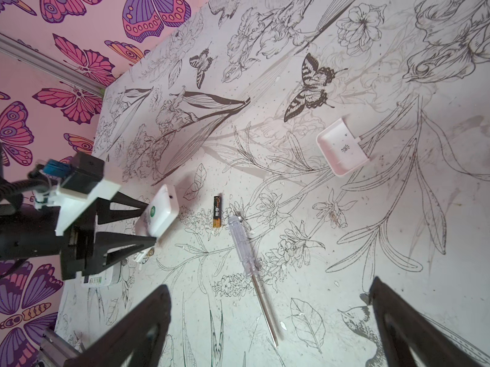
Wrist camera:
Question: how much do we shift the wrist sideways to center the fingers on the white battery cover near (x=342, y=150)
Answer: 8.2 cm to the right.

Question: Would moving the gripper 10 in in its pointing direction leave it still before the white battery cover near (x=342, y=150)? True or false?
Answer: false

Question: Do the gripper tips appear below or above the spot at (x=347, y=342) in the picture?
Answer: Above.

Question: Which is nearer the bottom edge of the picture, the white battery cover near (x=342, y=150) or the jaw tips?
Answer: The jaw tips.

